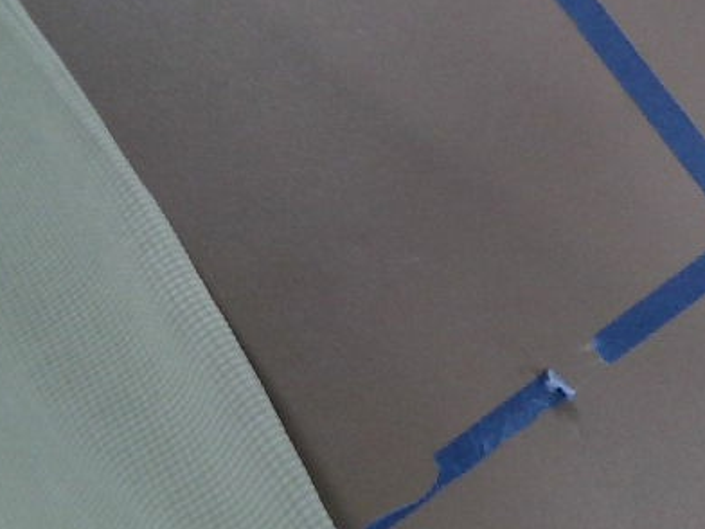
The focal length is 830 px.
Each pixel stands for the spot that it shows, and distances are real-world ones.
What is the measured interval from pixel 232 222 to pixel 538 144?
98 millimetres

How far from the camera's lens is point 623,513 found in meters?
0.25

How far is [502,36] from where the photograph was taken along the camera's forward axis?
0.855 feet

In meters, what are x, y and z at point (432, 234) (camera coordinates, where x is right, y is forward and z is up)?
(0.025, 0.258, 0.009)

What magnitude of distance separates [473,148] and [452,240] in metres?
0.03

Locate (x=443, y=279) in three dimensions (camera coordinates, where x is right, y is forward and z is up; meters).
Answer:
(0.028, 0.256, -0.005)

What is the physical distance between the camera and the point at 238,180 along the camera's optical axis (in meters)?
0.26

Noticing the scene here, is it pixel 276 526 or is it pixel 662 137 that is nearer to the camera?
pixel 276 526

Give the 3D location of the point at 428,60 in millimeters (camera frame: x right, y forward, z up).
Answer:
(24, 261, 63)

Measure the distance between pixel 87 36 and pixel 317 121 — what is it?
79 millimetres

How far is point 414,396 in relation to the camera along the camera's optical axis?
10.02 inches

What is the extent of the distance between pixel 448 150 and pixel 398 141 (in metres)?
0.02

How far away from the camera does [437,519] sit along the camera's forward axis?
252 millimetres

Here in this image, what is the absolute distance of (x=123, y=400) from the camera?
24.3cm

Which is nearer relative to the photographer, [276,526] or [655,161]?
[276,526]

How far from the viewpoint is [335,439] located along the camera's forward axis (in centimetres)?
25.5

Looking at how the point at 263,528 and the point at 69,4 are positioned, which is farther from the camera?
the point at 69,4

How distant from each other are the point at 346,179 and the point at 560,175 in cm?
6.6

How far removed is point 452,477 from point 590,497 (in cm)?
4.2

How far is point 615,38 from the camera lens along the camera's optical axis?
0.846ft

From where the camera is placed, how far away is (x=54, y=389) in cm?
24.4
